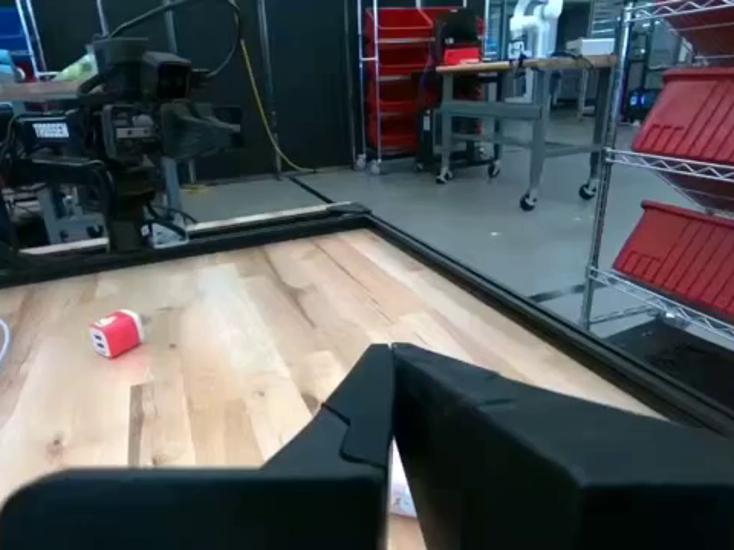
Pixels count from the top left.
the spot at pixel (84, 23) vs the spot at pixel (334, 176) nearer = The spot at pixel (84, 23).
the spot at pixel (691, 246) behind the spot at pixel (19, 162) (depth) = 58 cm.
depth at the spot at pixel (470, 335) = 48 cm.
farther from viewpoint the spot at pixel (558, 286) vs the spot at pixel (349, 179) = The spot at pixel (349, 179).
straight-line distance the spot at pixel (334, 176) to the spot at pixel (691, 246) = 389 cm.
